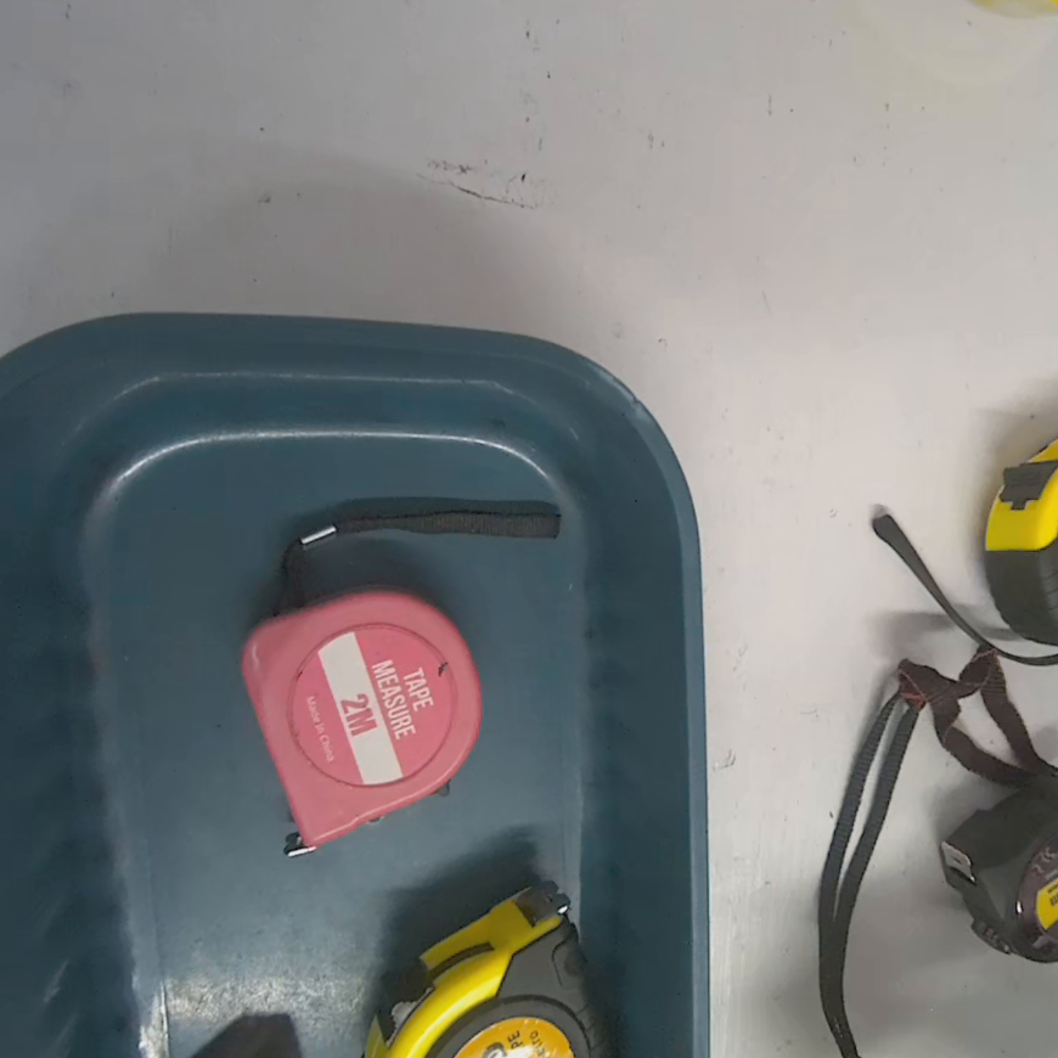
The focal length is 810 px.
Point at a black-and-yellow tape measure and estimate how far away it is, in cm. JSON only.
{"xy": [491, 1042], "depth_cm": 23.5}
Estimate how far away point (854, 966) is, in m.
0.329
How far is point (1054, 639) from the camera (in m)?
0.313
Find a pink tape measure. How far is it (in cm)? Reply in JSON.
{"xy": [361, 677], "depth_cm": 23.4}
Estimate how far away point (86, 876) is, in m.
0.215
